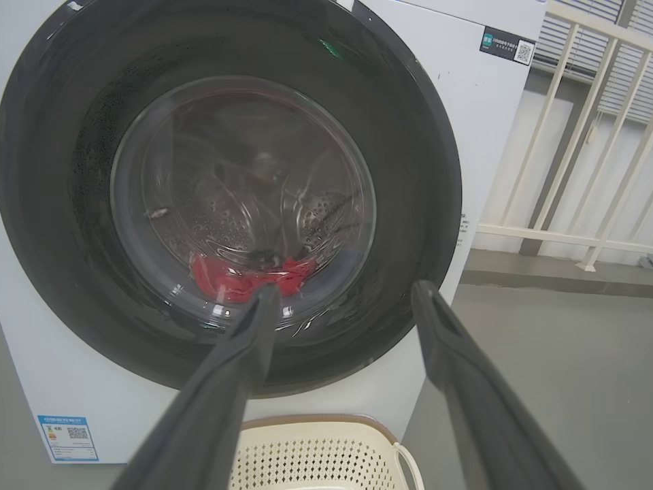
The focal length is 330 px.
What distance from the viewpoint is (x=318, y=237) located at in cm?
47.9

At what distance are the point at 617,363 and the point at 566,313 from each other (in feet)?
0.99

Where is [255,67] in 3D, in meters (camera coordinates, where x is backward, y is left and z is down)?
(-0.325, 0.067, -0.168)

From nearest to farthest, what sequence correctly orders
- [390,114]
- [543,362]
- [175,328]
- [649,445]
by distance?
1. [390,114]
2. [175,328]
3. [649,445]
4. [543,362]

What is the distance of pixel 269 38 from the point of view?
30.5cm

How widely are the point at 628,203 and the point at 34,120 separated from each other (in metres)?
2.08

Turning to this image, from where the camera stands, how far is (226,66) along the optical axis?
12.74 inches

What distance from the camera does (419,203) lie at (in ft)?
1.21

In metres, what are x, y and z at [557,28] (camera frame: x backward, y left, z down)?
(-1.220, -0.885, -0.833)

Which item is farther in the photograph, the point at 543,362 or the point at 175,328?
the point at 543,362

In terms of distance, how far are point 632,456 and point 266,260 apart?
0.94m

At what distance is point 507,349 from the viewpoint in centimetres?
100.8

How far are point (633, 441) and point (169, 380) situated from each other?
104.2 centimetres

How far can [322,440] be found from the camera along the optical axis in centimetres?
53.7

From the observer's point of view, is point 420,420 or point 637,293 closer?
point 420,420

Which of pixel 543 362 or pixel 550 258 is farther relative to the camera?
pixel 550 258

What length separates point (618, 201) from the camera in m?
1.41

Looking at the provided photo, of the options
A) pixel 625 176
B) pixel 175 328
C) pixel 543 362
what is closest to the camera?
pixel 175 328

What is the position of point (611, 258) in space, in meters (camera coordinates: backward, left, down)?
(-1.615, -1.494, 0.071)

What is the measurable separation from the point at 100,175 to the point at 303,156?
0.716 feet

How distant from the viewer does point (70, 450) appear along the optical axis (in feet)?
1.66

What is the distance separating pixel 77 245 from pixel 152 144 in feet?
0.44

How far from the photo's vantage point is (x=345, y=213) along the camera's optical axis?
0.44m
